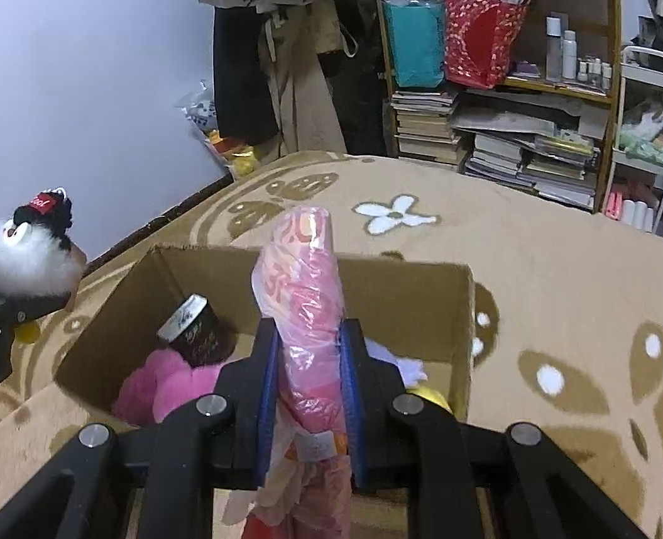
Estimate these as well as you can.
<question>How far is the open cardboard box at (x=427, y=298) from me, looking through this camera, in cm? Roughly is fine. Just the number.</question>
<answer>25</answer>
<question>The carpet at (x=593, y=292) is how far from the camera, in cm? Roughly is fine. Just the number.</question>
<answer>33</answer>
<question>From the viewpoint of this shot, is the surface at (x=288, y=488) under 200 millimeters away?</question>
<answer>Yes.</answer>
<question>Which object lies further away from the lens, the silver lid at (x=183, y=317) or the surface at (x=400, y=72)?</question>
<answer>surface at (x=400, y=72)</answer>
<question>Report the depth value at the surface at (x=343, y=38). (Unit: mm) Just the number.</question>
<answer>1063</answer>
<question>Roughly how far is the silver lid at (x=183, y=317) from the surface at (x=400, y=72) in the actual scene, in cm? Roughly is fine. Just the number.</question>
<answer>98</answer>
